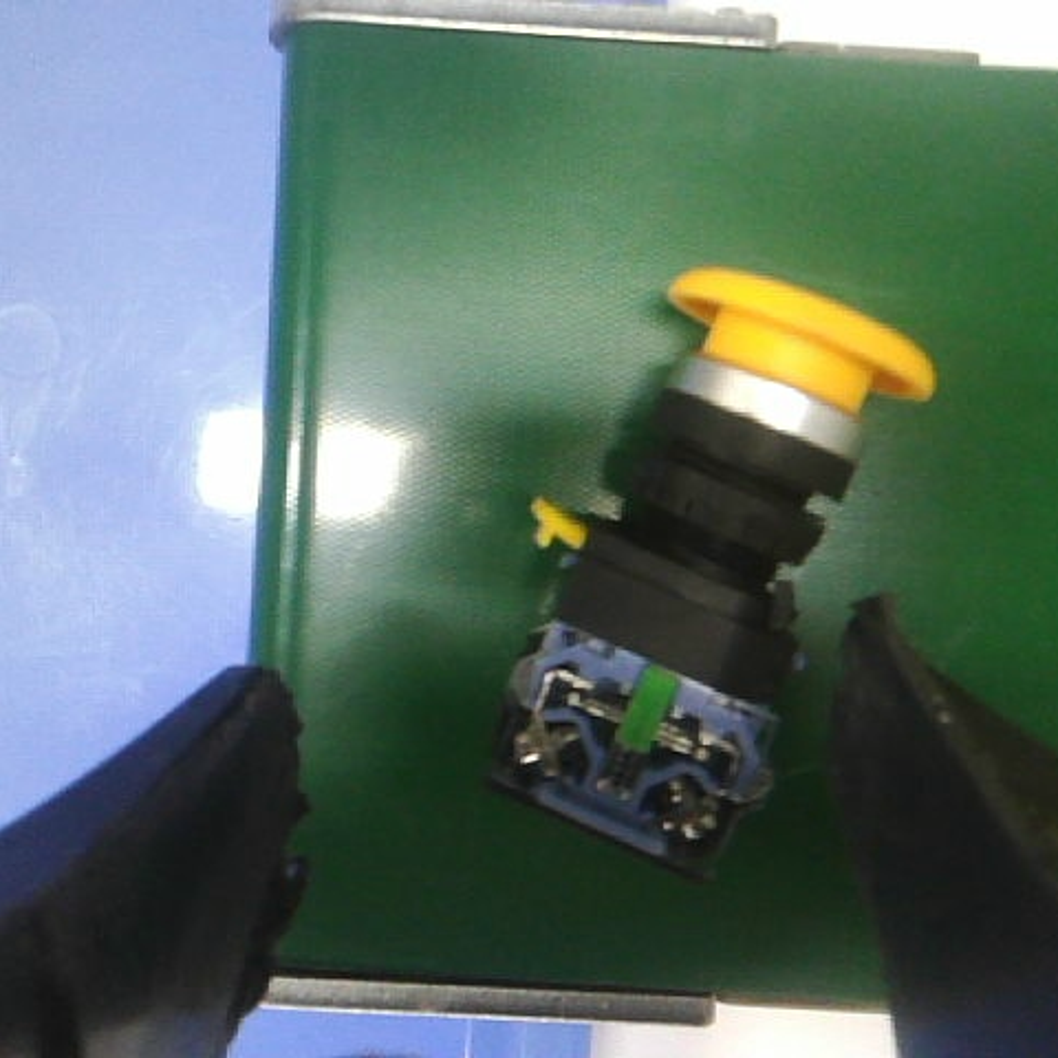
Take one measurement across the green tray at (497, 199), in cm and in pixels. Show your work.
True size ≈ 15.2 cm
Edges: (746, 997), (796, 55)
Apparent size = √((796 - 746)² + (997 - 55)²) = 943 px
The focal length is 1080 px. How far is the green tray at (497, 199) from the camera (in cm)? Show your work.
Distance from the camera = focal length · true size / apparent size = 1080 · 15.2 / 943 = 17.4 cm
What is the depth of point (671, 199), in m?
0.17
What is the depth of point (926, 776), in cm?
9.9
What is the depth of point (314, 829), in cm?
17.4
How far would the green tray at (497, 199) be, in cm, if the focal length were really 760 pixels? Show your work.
Distance from the camera = focal length · true size / apparent size = 760 · 15.2 / 943 = 12.3 cm
